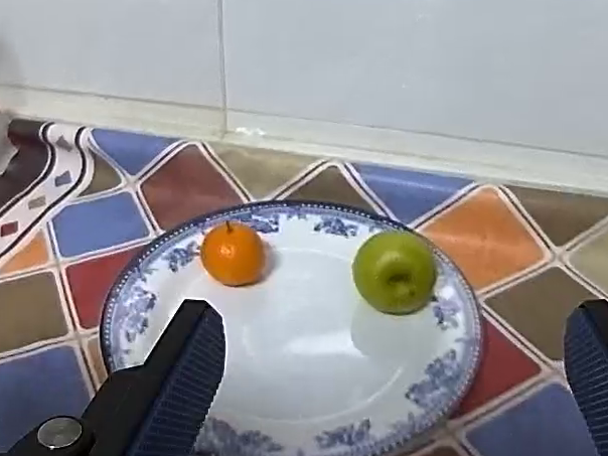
Input: After a quarter turn to the right, which edge would the blue-and-white plate located at column 445, row 372 be closer to, the bottom or top?
Output: bottom
Input: If the robot grabbed at the view's centre and missed the blue-and-white plate located at column 445, row 372, which way should the next attempt move, left or right?
Output: right
